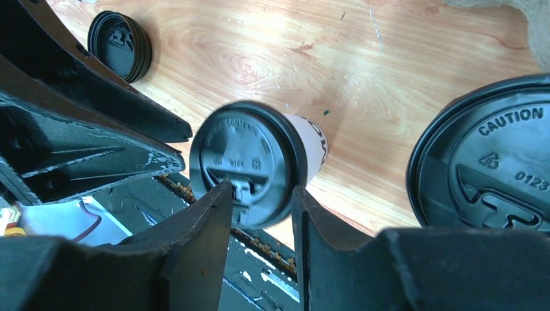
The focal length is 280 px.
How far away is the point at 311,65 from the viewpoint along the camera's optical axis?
0.892 feet

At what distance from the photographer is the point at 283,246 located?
0.325 m

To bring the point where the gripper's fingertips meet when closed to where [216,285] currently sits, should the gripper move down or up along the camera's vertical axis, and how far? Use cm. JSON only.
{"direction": "down", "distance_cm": 3.3}

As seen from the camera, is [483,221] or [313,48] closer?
[483,221]

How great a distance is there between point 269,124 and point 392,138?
0.423 ft

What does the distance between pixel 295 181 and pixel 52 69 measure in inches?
6.10

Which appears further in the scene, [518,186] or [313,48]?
[313,48]

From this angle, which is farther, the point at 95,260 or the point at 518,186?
the point at 518,186

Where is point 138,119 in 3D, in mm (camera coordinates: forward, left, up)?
(182, 88, 23)

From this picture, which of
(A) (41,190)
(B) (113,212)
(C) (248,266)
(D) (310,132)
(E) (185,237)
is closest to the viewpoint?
(E) (185,237)

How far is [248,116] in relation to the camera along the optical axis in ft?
0.571

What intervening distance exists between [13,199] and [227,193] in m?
0.122

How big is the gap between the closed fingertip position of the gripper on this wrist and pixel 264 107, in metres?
0.058

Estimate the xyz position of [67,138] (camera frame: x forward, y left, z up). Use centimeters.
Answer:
(14.7, 10.9, 0.8)

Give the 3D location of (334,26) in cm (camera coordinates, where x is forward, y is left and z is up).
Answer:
(25.6, -5.7, 11.8)

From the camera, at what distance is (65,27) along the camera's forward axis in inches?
6.37

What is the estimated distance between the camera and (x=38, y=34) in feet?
0.479

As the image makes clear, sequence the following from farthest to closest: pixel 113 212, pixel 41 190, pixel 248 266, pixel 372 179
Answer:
pixel 113 212
pixel 248 266
pixel 372 179
pixel 41 190

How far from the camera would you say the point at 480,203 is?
0.120 m

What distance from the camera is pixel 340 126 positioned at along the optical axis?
266 mm

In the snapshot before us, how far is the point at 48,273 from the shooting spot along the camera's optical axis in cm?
3.2

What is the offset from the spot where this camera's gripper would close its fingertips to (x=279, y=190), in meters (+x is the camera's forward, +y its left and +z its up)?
(0.020, -0.010, -0.004)

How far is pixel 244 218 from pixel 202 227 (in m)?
0.097

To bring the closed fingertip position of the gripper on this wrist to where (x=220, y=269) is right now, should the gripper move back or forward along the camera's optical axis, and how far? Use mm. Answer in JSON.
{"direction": "back", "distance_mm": 37}

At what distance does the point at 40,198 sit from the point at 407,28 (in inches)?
11.09

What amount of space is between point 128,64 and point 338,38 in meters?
0.284

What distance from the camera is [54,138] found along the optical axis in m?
0.146
